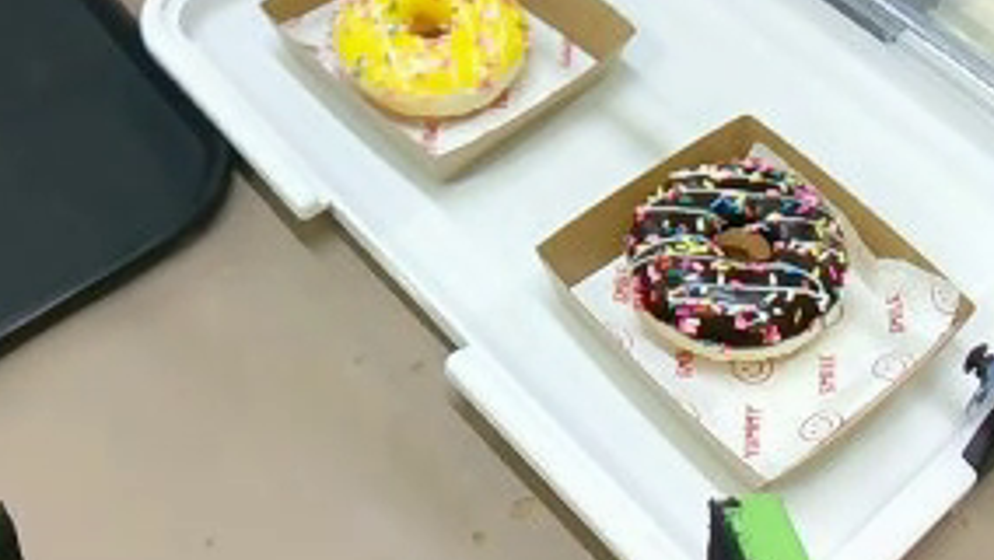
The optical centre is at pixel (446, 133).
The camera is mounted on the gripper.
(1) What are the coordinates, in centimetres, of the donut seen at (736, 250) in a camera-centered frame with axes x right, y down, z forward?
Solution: (12.0, 4.7, 51.0)
